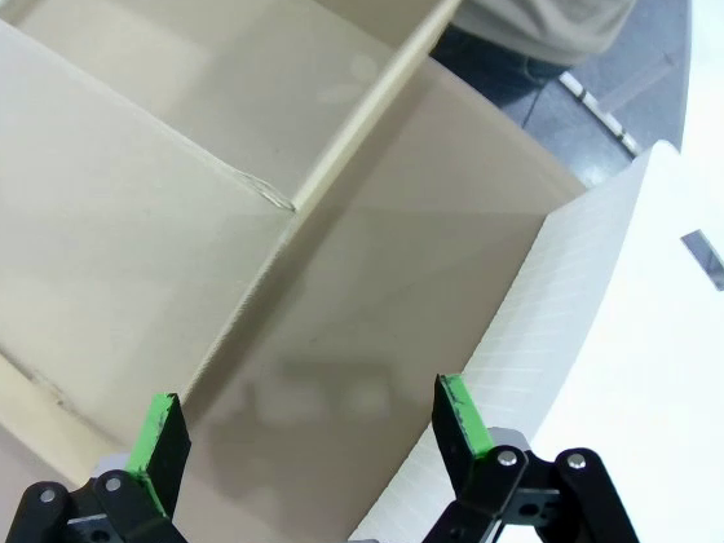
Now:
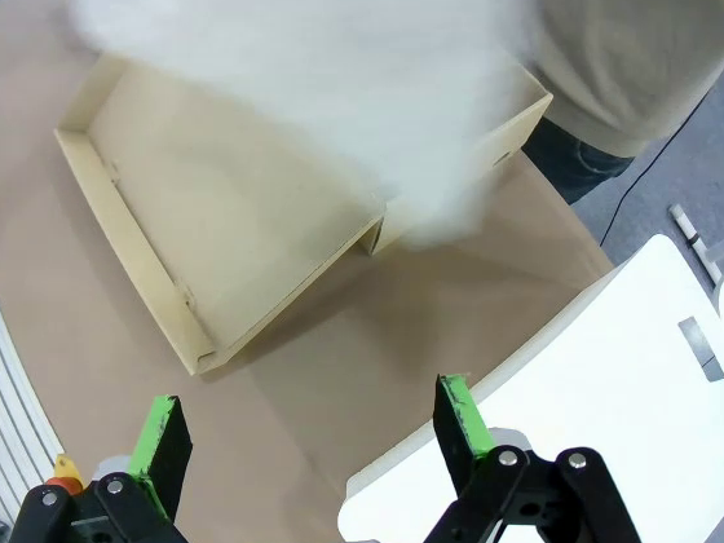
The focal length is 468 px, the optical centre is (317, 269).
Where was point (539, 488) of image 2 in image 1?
on the gripper
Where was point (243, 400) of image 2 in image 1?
[182, 500]
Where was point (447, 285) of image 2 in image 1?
[388, 262]
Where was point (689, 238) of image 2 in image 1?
[578, 96]
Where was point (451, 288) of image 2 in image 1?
[394, 265]
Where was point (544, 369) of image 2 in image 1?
[584, 379]
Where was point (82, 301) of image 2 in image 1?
out of view
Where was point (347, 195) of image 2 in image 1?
[226, 211]
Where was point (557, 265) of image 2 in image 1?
[511, 192]
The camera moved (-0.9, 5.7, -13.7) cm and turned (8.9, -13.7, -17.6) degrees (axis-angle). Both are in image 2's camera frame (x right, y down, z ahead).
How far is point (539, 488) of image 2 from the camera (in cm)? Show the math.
Match in image 1: it moves with the camera, so can't triangulate
Depth by eye: about 8.9 cm
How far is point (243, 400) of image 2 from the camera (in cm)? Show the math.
Match in image 1: (182, 500)
Lens distortion: too large to triangulate
Depth by eye: about 42.1 cm
